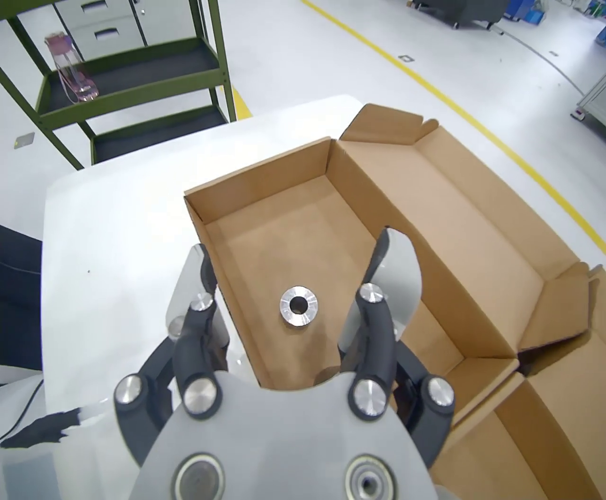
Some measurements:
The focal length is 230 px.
The surface at (138, 129) lies at roughly 106.8cm from the camera.
From the lens, the green shelf rack @ (119, 80) is about 80.3cm away.
The camera is separated from the surface at (391, 65) by 168.0cm.
Relative to the camera, the surface at (78, 93) sits at a depth of 71.6cm.
